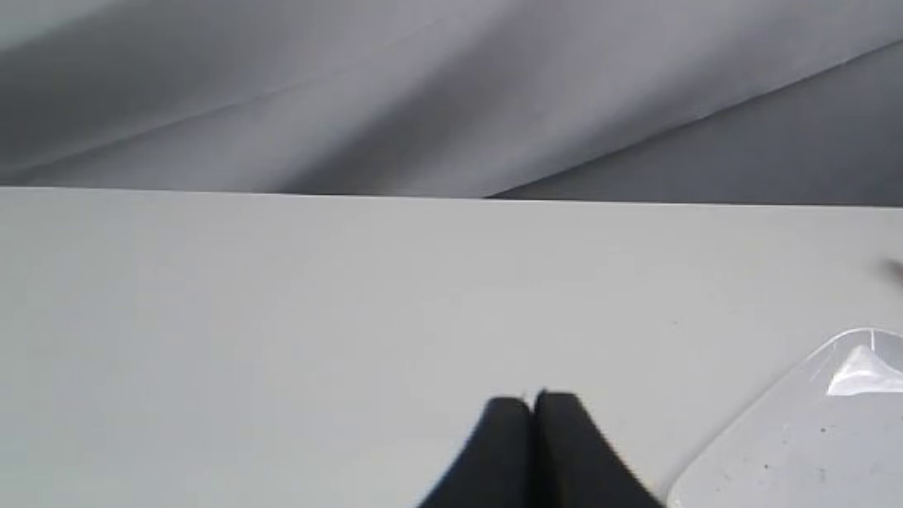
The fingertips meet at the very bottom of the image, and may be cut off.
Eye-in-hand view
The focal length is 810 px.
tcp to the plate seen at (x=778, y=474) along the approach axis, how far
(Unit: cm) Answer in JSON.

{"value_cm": 24.1}

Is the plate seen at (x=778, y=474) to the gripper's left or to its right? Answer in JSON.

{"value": "right"}

